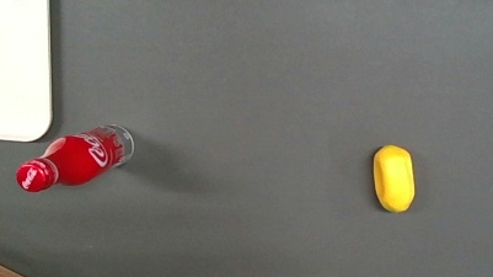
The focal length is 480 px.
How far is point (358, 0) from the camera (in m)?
0.56
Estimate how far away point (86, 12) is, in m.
0.56
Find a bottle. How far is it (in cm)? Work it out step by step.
Pixel: (74, 159)
Endpoints: (67, 135), (81, 184)
Size in pixels = √((81 - 67)² + (184 - 135)²) = 51 px
Physical size ≈ 5.2 cm
Depth = focal length · physical size / size in pixels = 480 · 5.2 / 51 = 48.9 cm
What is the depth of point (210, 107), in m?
0.58
